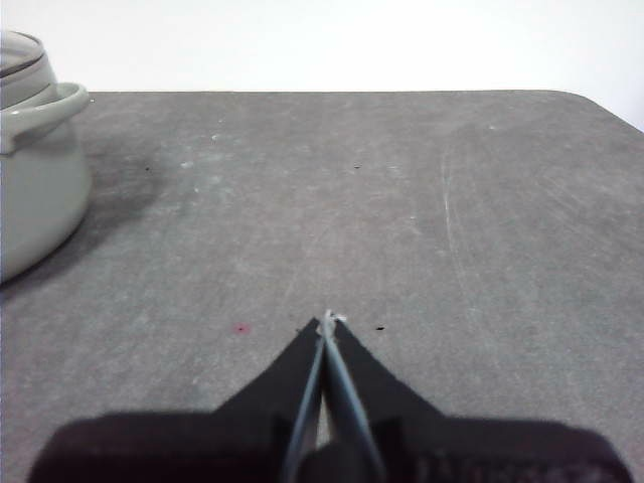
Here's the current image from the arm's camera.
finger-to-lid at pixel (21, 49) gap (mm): 325
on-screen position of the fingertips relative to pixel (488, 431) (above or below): above
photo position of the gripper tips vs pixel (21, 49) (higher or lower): lower
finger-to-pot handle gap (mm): 246
